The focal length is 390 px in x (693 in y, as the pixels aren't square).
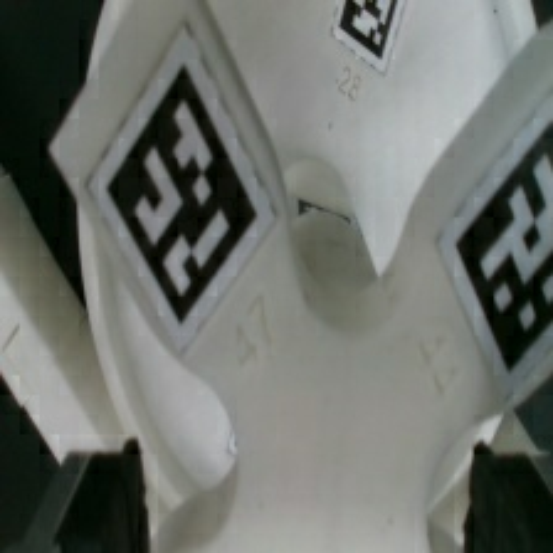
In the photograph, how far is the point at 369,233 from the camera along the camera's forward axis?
0.183 metres

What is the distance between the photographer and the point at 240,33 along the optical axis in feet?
0.554

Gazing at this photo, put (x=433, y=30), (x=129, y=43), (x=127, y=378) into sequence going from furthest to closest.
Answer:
(x=127, y=378) → (x=433, y=30) → (x=129, y=43)

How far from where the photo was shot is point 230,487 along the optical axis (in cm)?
8.7

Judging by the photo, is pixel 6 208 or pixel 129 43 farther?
pixel 6 208

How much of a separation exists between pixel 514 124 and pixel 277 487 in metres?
0.058

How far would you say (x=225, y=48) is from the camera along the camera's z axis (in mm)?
71

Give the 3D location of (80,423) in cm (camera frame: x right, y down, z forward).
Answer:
(-8.9, 3.8, 17.4)

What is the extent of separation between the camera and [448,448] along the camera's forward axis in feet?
0.258

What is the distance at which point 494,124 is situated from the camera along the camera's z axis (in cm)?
6.7

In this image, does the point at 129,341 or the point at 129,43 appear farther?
the point at 129,341

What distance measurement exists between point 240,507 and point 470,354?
0.049 metres

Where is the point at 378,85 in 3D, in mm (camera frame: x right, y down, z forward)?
(43, -46, 172)

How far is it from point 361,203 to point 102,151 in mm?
131

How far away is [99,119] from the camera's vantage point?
0.070 metres

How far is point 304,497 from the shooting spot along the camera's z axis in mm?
82

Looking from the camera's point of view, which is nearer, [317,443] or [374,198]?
[317,443]

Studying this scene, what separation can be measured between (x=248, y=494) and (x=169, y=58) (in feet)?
0.167

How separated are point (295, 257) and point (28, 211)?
16.5cm

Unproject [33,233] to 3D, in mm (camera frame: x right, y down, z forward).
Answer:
(-115, -10, 181)

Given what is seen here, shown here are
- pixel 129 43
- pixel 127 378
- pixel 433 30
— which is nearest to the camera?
pixel 129 43

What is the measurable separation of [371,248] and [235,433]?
0.120 metres

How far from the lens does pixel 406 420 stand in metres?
0.078
